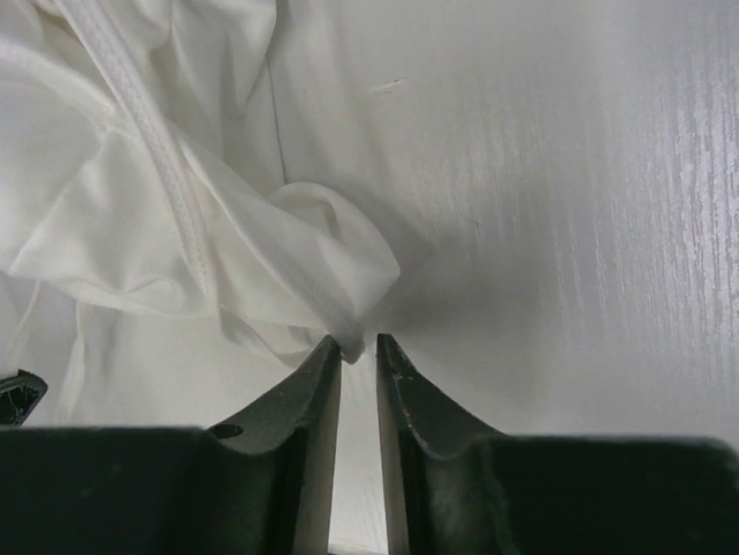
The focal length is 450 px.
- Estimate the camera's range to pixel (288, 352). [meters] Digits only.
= 0.173
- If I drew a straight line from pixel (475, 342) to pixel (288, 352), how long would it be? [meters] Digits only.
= 0.071
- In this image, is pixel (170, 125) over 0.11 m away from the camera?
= Yes.
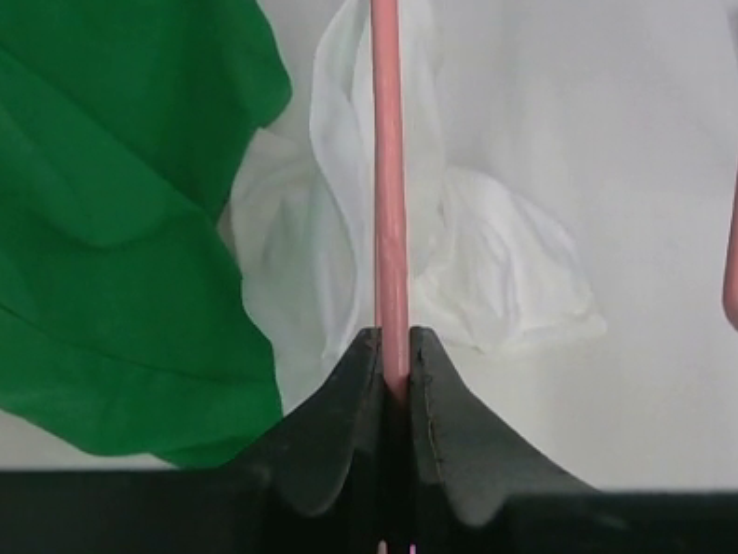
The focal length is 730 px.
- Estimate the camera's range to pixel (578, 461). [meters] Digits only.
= 0.466
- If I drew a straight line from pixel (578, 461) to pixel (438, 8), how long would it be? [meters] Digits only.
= 0.360
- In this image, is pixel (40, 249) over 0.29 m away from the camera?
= Yes.
